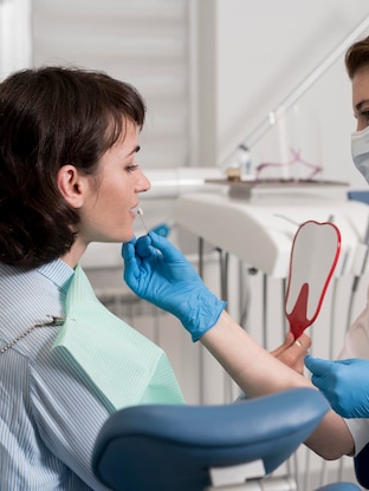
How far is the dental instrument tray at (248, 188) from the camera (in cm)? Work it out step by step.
Edges: (206, 183), (348, 183)
Physical size: about 36.9 cm
Size in pixels = 348 - 206 = 142 px
Focal length: about 860 px
Distance from the camera = focal length * physical size / size in pixels = 860 * 36.9 / 142 = 223.5 cm
